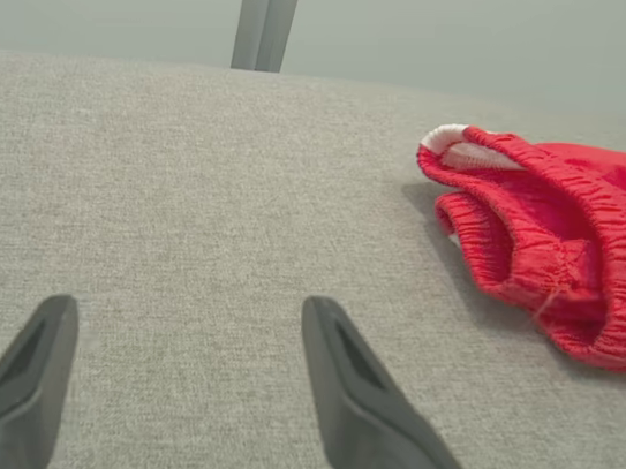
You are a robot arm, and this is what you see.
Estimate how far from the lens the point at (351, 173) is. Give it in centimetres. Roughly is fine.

about 30 centimetres

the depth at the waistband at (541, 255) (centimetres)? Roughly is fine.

about 22 centimetres

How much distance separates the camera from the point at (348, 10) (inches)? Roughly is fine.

about 29 inches

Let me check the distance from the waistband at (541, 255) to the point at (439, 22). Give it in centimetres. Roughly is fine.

about 62 centimetres

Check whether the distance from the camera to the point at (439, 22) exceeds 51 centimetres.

yes

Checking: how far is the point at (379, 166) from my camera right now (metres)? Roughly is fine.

about 0.31 metres

